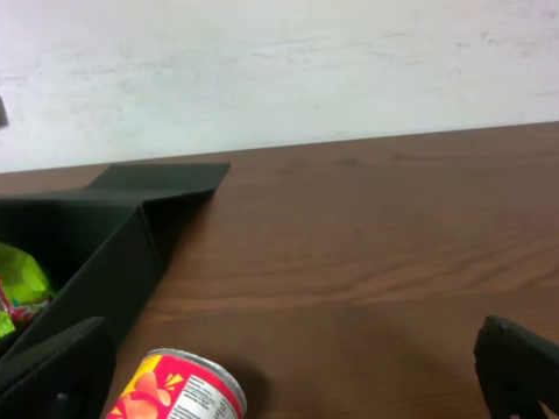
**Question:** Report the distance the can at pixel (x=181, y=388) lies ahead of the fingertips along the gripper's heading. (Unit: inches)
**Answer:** approx. 2.5 inches

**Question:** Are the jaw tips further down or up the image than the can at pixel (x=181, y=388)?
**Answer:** up

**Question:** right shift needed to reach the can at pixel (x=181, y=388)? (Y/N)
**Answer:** N

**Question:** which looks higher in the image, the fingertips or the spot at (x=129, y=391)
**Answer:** the fingertips

